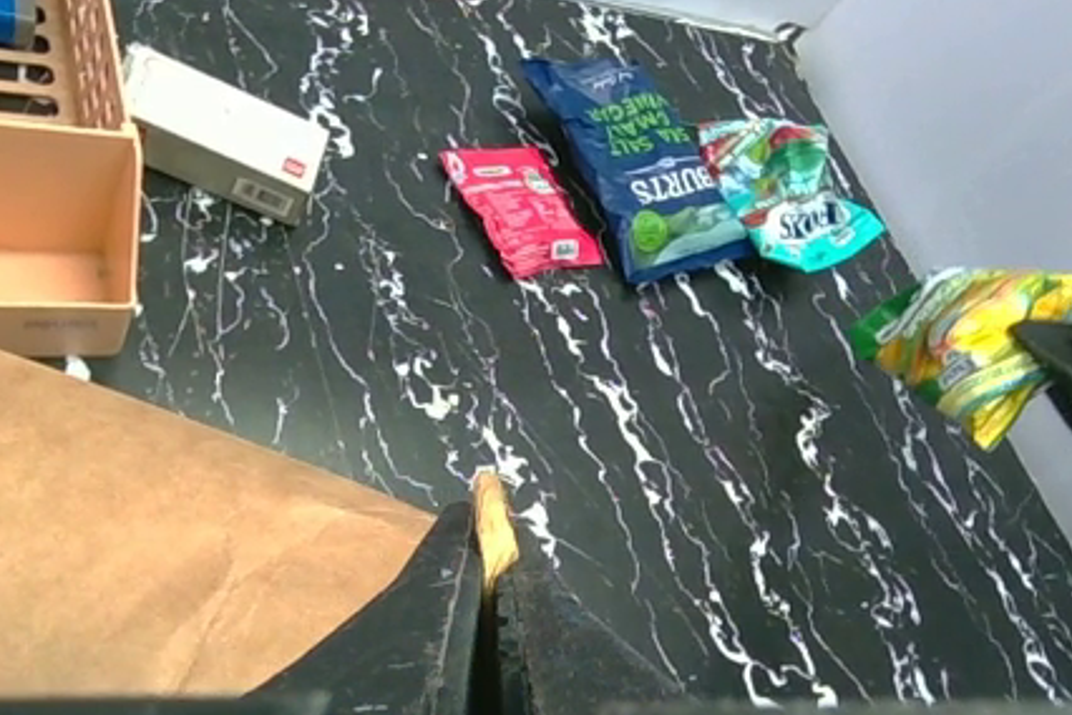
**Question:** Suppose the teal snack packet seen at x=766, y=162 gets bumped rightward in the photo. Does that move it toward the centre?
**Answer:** no

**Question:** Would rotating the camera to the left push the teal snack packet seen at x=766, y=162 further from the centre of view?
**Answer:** yes

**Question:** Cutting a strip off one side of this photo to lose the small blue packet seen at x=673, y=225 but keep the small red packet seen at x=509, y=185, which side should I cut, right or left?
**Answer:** right

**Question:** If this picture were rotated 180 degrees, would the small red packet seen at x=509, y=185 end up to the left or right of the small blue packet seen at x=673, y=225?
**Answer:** right

